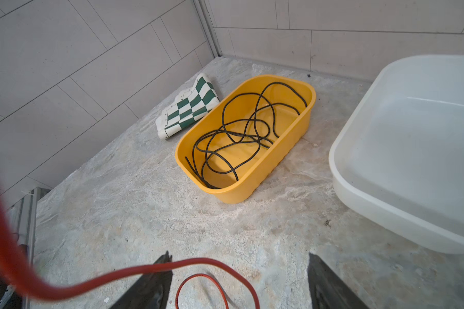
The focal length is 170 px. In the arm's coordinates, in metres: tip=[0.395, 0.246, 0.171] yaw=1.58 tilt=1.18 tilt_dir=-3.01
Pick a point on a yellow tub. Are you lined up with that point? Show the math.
Yellow tub: pixel (275, 94)
Where the gripper would land if lowered vertically: (274, 295)
Gap right in the image ≈ 0.056 m
Gap up in the image ≈ 0.317 m
Image right, in the arm's axes = (cos(yaw), sin(yaw)) = (cos(1.58), sin(1.58)) = (-0.009, 1.000)
Image up, in the arm's axes = (-sin(yaw), cos(yaw)) = (-1.000, -0.009)
Move = gap right × image right + gap up × image up = 0.056 × (-0.009, 1.000) + 0.317 × (-1.000, -0.009) = (-0.318, 0.053) m
New position = tip + move = (0.395, 0.246) + (-0.318, 0.053) = (0.077, 0.299) m
Distance to move = √((-0.318)² + 0.053²) = 0.322 m
Lined up (within 0.02 m)? 0.322 ≥ 0.02, so no
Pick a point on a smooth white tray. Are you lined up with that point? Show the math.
Smooth white tray: pixel (411, 158)
Where the gripper would land if lowered vertically: (274, 295)
Gap right in the image ≈ 0.211 m
Gap up in the image ≈ 0.138 m
Image right, in the arm's axes = (cos(yaw), sin(yaw)) = (cos(1.58), sin(1.58)) = (-0.009, 1.000)
Image up, in the arm's axes = (-sin(yaw), cos(yaw)) = (-1.000, -0.009)
Move = gap right × image right + gap up × image up = 0.211 × (-0.009, 1.000) + 0.138 × (-1.000, -0.009) = (-0.140, 0.210) m
New position = tip + move = (0.395, 0.246) + (-0.140, 0.210) = (0.255, 0.456) m
Distance to move = √((-0.140)² + 0.210²) = 0.252 m
Lined up (within 0.02 m)? 0.252 ≥ 0.02, so no
